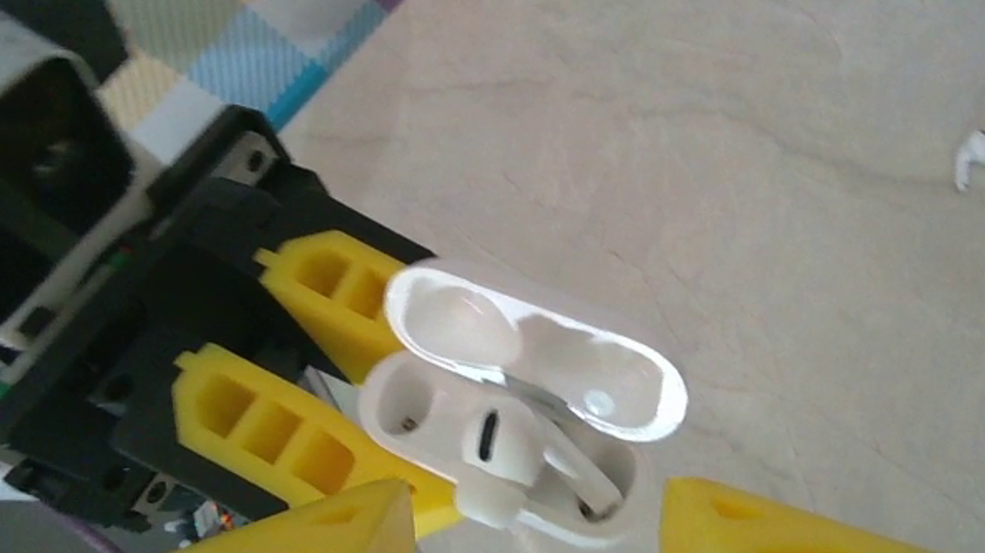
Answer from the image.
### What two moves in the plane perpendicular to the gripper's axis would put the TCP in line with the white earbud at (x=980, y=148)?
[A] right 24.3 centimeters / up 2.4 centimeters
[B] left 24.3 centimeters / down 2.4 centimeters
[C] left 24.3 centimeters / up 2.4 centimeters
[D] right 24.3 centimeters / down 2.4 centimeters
D

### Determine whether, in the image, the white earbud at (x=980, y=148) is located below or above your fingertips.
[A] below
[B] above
B

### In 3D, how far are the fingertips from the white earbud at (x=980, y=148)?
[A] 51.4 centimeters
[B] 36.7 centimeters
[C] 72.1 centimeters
B

